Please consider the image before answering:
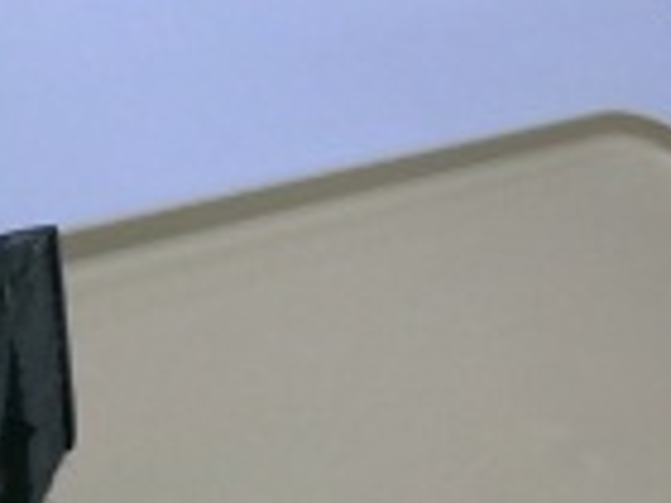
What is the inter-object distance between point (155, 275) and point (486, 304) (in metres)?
0.115

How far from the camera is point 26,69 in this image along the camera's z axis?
420 millimetres

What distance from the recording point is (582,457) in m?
0.319

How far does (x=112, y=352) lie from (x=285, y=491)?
0.067m

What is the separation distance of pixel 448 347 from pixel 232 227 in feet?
0.280

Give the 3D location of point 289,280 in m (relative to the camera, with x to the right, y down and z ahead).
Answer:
(-0.015, 0.009, 0.351)

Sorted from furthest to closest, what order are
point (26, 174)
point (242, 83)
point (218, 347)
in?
1. point (242, 83)
2. point (26, 174)
3. point (218, 347)

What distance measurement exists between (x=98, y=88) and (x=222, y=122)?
5.2 centimetres

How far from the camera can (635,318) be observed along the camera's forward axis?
0.383 metres

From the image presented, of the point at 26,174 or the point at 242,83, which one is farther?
the point at 242,83

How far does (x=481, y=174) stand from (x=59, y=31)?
191mm

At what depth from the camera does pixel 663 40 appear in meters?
0.609

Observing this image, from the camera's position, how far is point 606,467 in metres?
0.319

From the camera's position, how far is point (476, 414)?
32.2 cm

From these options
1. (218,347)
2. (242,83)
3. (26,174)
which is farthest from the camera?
(242,83)

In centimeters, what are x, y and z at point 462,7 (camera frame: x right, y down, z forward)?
(7.1, -13.7, 57.7)

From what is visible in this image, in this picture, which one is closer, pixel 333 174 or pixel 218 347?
pixel 218 347

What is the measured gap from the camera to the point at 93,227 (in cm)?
33.1

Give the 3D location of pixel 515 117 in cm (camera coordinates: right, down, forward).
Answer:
(8.5, -6.4, 48.8)

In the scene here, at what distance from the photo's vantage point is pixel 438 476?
0.980 feet

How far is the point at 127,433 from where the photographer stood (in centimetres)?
28.4

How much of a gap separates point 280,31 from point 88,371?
0.816ft

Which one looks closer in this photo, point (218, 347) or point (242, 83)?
point (218, 347)
